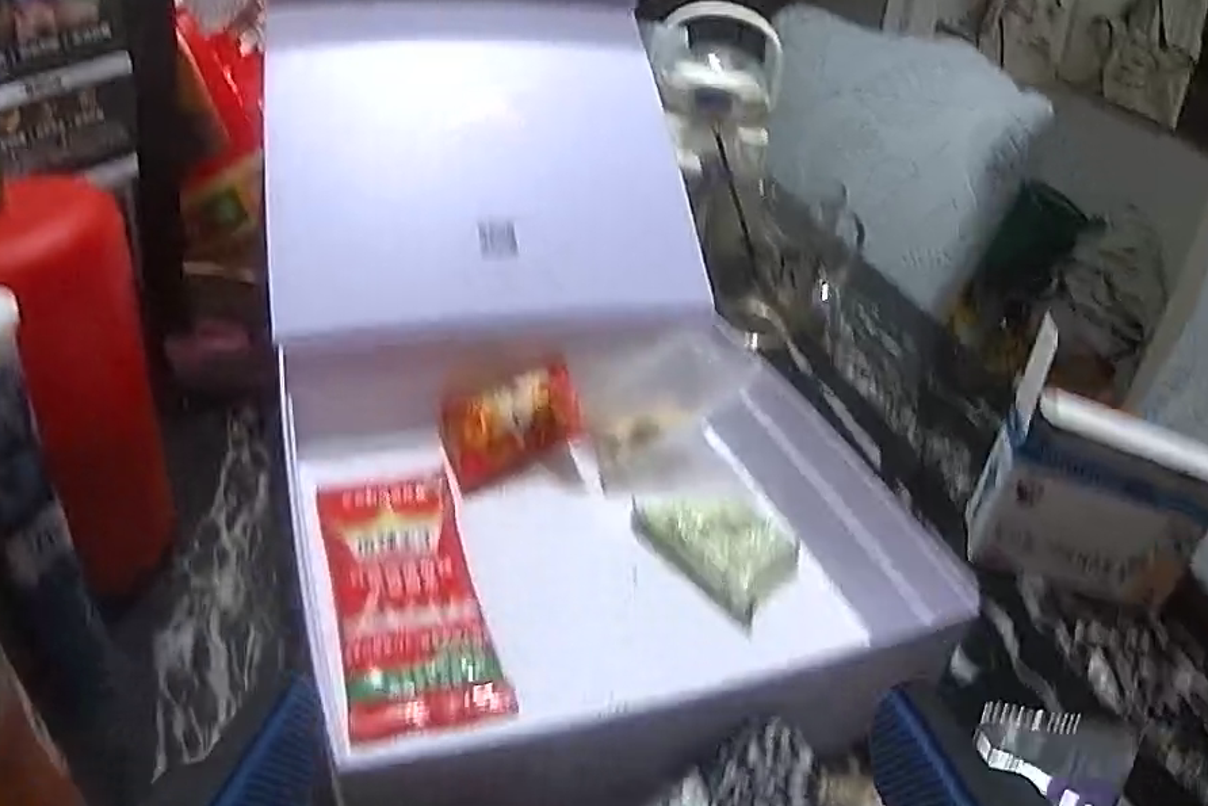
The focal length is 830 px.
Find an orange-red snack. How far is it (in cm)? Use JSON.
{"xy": [520, 419], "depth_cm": 37.3}
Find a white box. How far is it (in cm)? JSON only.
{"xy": [474, 187], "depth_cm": 39.9}
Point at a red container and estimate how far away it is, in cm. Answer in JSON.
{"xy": [53, 241], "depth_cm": 22.1}
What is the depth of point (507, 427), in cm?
37.4
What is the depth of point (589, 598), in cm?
33.0
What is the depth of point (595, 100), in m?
0.436
